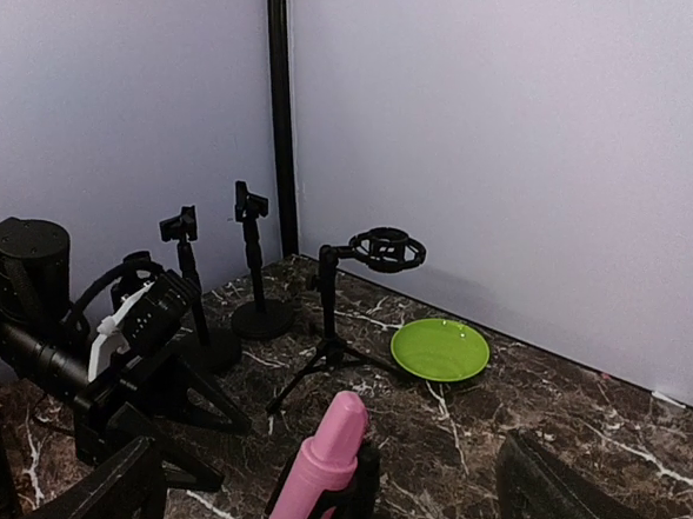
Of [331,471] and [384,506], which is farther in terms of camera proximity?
[384,506]

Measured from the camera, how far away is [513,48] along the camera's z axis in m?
0.501

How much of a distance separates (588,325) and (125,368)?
2.050 feet

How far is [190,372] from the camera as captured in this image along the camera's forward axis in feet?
0.881

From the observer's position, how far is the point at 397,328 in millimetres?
666

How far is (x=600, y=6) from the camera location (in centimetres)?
39.2

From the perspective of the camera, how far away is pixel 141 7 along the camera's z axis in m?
0.541

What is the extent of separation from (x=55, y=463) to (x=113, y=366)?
12.60 inches

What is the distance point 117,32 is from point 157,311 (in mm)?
592

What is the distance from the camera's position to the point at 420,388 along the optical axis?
0.532 meters

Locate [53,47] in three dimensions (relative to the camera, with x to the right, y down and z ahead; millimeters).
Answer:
(-456, -334, 454)

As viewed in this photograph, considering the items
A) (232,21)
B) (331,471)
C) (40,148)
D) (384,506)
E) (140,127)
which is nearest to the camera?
(331,471)

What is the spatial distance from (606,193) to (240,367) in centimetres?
59.1

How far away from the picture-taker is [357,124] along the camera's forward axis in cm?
73.8

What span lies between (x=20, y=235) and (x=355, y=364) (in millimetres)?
467

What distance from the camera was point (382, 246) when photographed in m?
0.494

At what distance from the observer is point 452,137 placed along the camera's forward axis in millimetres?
622

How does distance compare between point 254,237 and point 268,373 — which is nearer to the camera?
point 268,373

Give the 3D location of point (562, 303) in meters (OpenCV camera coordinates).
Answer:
(0.346, 0.069, 0.580)

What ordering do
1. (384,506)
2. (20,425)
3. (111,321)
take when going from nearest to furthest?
(111,321), (384,506), (20,425)

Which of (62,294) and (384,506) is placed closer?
(62,294)

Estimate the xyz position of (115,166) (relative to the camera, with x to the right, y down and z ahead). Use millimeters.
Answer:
(-398, -162, 607)

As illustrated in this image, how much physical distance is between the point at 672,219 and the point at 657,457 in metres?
0.316
